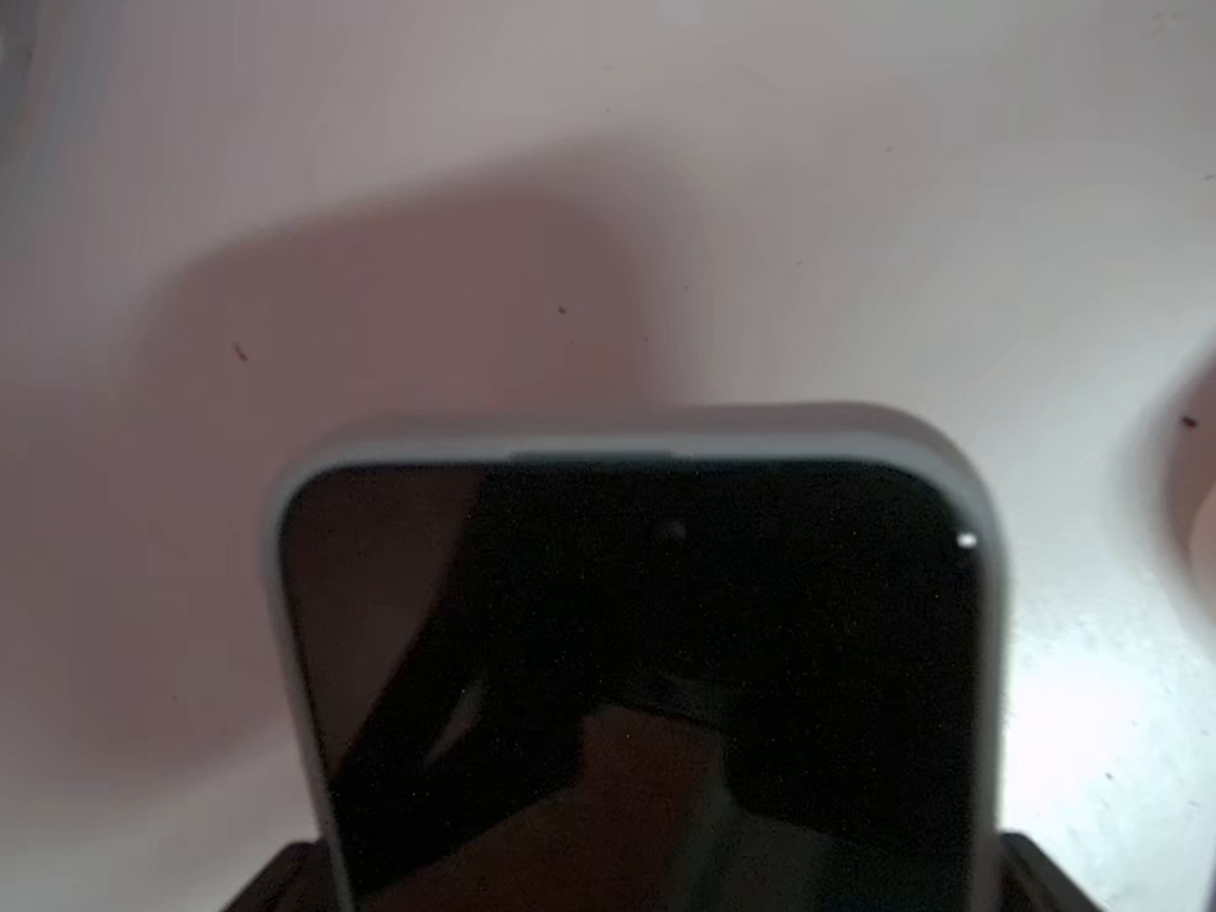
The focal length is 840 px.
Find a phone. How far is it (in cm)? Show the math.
Location: (642, 644)
Edges: (311, 781), (995, 781)
Apparent span = 995 − 311 = 684 px
Real span ≈ 7.1 cm
Depth = focal length × real span / apparent span = 840 × 7.1 / 684 = 8.7 cm
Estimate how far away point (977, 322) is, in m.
0.13
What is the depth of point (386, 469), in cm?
8.1
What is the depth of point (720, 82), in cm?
12.8
